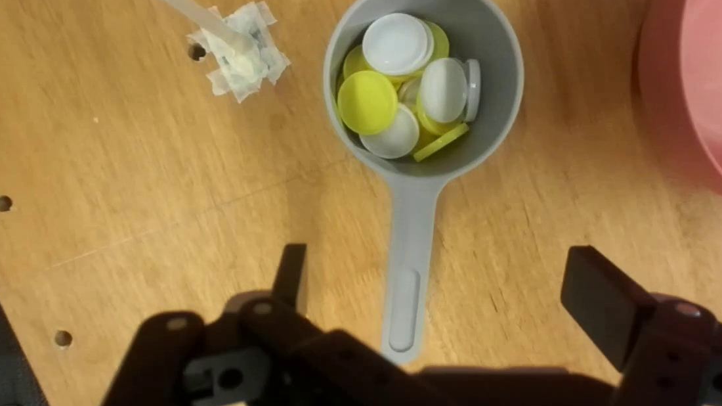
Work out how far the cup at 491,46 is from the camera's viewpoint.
8.6 in

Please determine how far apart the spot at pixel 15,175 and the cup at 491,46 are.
9.9 in

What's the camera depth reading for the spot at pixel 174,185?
10.2 in

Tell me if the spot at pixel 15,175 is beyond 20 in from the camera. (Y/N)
N

